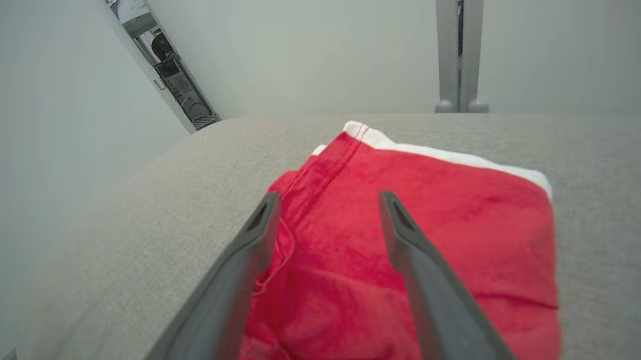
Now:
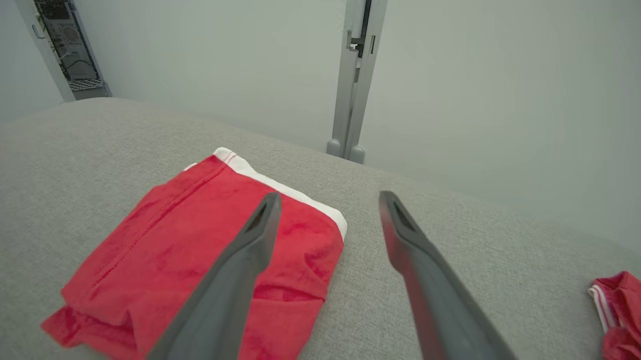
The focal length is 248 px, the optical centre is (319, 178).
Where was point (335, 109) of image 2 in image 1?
[441, 64]
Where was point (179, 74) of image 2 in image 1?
[270, 85]
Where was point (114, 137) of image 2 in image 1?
[234, 151]
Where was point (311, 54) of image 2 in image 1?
[399, 9]
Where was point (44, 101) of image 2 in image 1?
[177, 140]
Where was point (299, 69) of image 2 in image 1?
[387, 33]
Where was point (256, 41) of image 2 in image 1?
[334, 22]
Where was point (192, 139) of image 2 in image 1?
[300, 135]
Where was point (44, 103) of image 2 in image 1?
[178, 142]
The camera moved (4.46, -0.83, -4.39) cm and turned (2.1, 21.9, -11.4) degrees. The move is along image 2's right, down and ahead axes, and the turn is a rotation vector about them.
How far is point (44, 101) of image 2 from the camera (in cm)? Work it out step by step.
In image 1: (177, 140)
Lens distortion: too large to triangulate
Depth ≈ 69.6 cm
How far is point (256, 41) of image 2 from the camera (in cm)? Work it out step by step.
In image 1: (334, 22)
Lens distortion: small
With the camera's turn undone = (334, 22) rotated by (-2.1, -21.9, 11.4) degrees = (269, 27)
Parallax in y = 27 - 41 = -14 px
Pixels from centre = 27 - 178 = -151 px
Depth = (focal length * move down - pixels from centre * move ahead) / parallax = (248 * (-0.83) - (-151) * (-4.39)) / (-14) = (-205.84 - 662.89) / (-14) = -868.73 / (-14) = 62.1 cm
